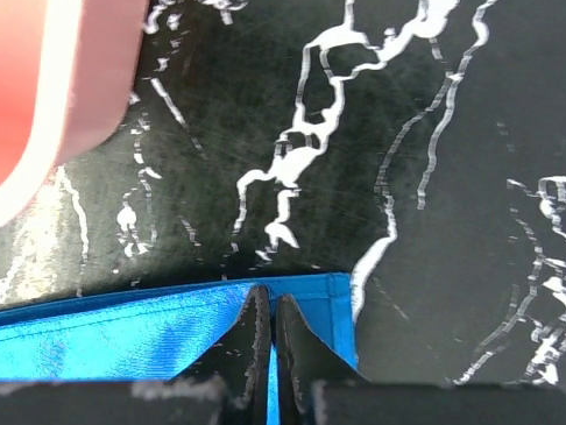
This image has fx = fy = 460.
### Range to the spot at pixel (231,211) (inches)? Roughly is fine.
7 in, roughly.

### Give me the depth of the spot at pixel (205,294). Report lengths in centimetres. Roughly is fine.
17 cm from the camera.

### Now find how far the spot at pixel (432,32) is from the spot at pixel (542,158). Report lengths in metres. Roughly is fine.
About 0.06 m, straight-line.

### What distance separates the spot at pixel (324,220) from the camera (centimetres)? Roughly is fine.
Close to 17 cm.

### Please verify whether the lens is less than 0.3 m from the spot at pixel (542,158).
yep

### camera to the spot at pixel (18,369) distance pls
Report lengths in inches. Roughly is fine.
Depth: 7 in.

